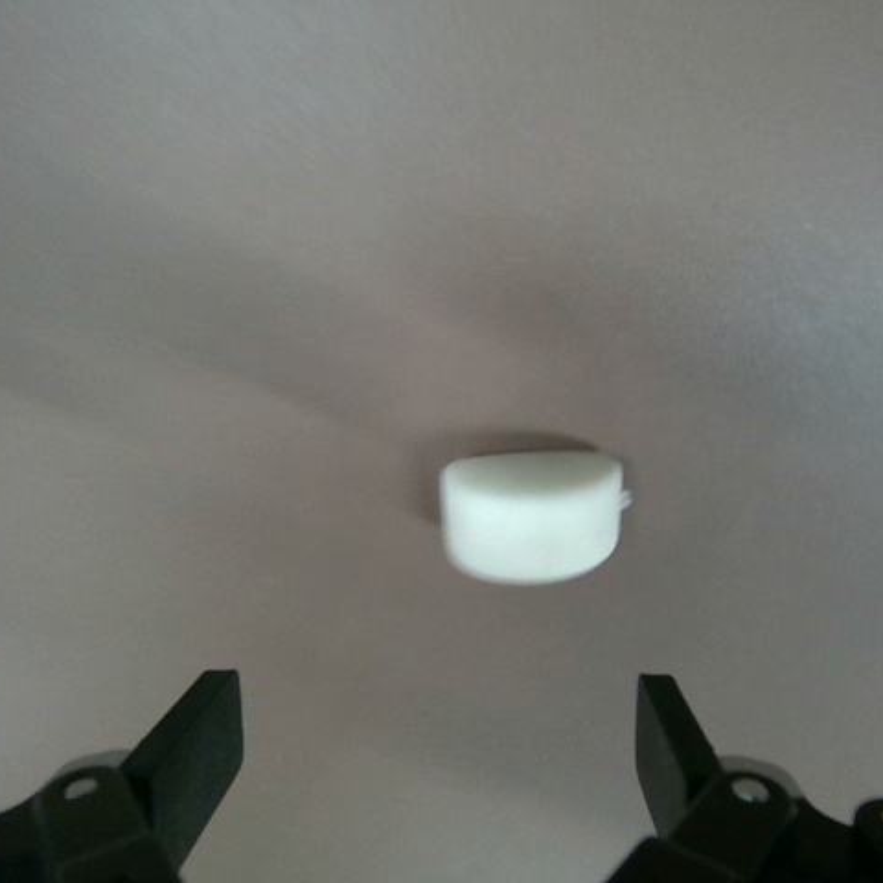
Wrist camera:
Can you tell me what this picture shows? A small white object with a rounded side rests on a plain greyish surface, with two black gripper fingers reaching in from the bottom corners.
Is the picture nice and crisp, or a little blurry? It is a little blurry, with soft detail.
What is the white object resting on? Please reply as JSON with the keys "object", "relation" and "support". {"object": "white object", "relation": "on", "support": "plain greyish surface"}
Please check if the object at (534, 519)'s width goes beyond 13 centimeters. Answer yes or no. No
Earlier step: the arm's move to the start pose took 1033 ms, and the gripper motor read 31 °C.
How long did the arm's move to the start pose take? The move to the start pose took 1033 ms.
